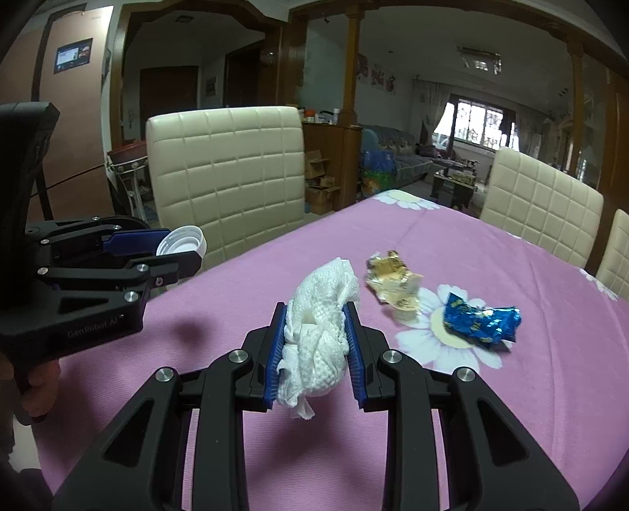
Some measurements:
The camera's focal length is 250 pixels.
For this image, determine the depth of the surface at 222,155. (in inches) Answer in a sentence. In camera coordinates, the surface at 222,155 has a depth of 18.2 in.
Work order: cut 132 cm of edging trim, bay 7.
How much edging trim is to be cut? The work order calls for 132 cm of edging trim.
The blue wrapper at pixel 481,322 is how far from the camera in inches? Answer in a sentence. The blue wrapper at pixel 481,322 appears at a camera distance of 7.1 in.
Can you tell how much farther the camera is from the point at pixel 183,241 than from the crumpled white paper towel at pixel 322,336 in inches? Answer in a sentence. Behind the crumpled white paper towel at pixel 322,336, at a greater camera distance, sits the point at pixel 183,241, by 2.7 in.
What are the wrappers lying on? A purple floral tablecloth
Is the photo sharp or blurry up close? The nearby objects look fairly sharp.
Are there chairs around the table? Yes, there are.
